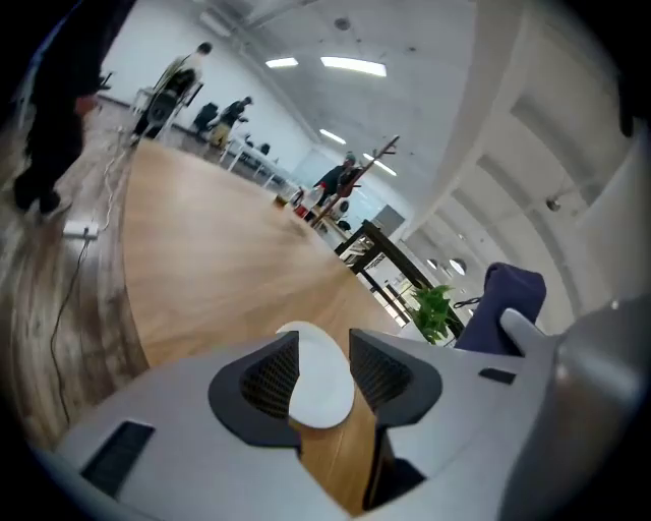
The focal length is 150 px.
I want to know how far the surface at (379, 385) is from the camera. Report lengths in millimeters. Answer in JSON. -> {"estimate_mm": 75}
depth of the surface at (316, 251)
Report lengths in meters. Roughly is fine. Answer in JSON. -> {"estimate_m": 0.62}
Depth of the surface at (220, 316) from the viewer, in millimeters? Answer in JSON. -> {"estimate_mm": 157}
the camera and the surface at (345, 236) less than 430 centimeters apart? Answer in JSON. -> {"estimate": true}
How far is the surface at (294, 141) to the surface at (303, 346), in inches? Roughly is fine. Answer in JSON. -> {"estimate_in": 273}
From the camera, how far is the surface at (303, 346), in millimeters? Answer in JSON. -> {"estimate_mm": 215}
